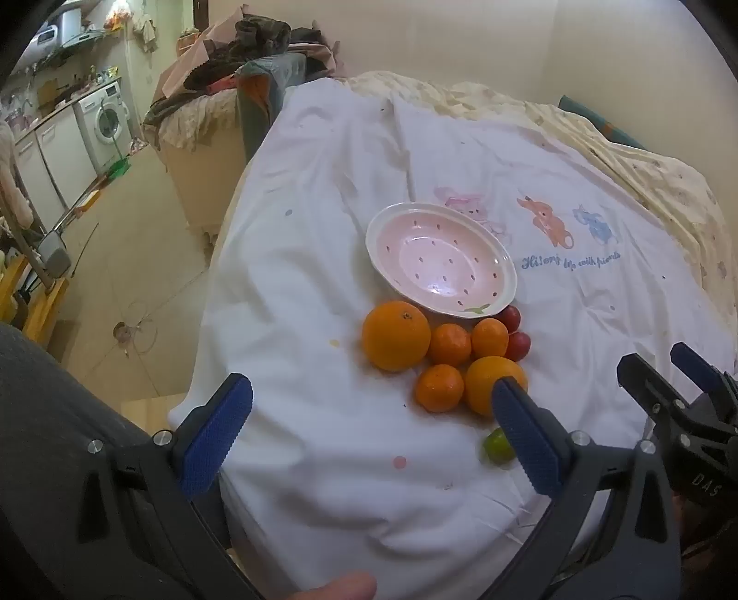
(1) Where along the depth axis is the spot at pixel column 516, row 501, counting from the camera in millimeters?
Solution: 169
(2) Distance of the spot at pixel column 305, row 216 from the lens in millimeters?
Solution: 329
(3) How far does the spot at pixel column 305, row 216 sit from the spot at pixel column 382, row 237 in millimeters?
Solution: 98
(4) Is the spot at pixel column 488, row 379 in excess of 100 millimetres from the lens? Reply YES or NO.
Solution: YES
